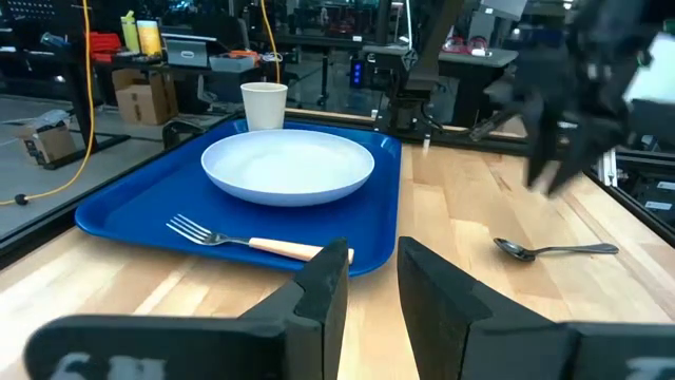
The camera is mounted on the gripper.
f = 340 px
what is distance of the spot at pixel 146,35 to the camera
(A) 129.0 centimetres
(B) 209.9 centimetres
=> (B)
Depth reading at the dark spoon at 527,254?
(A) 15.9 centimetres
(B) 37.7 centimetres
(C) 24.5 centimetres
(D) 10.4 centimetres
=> (B)
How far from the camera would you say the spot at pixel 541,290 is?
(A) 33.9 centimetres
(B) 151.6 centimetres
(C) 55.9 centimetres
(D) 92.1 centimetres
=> (A)
